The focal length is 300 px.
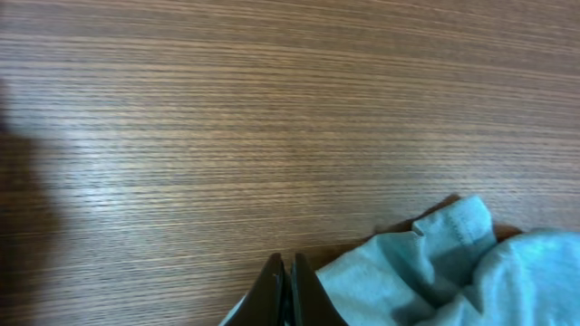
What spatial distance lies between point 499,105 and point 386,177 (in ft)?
0.294

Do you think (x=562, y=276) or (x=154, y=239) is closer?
(x=154, y=239)

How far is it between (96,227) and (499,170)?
217 mm

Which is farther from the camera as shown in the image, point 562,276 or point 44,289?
point 562,276

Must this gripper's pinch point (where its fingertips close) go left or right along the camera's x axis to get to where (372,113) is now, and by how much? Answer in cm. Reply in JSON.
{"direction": "right", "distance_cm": 4.6}

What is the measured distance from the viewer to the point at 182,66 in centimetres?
14.6

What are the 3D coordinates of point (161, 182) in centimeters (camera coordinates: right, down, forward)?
(-6.1, 0.9, 13.8)

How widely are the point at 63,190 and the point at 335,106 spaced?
13.6cm

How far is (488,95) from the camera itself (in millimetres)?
177

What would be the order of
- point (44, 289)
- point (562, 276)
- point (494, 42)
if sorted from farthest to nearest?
point (494, 42), point (562, 276), point (44, 289)

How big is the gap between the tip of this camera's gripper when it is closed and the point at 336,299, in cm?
5.6

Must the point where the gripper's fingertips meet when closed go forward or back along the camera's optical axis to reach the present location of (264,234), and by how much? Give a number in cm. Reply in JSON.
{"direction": "forward", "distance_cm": 4.8}

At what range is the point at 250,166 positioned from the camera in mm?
146

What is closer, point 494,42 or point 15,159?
point 15,159

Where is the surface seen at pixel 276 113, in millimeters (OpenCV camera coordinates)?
(-7, -26, 152)

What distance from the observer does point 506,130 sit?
17.7 centimetres

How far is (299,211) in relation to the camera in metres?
0.148

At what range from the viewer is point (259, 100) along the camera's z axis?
0.497 feet

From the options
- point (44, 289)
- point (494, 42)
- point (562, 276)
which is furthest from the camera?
point (494, 42)

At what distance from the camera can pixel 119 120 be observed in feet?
0.452

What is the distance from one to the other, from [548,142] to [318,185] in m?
0.152

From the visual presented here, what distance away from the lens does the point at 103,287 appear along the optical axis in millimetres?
128

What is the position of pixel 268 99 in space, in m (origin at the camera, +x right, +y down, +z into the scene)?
(-0.011, -0.033, 0.152)

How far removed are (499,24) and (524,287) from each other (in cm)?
15.8

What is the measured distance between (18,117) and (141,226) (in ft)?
0.240

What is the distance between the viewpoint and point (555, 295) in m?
0.161

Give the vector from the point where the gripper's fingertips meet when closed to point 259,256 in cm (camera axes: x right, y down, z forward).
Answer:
(-1.4, 1.1, 4.7)
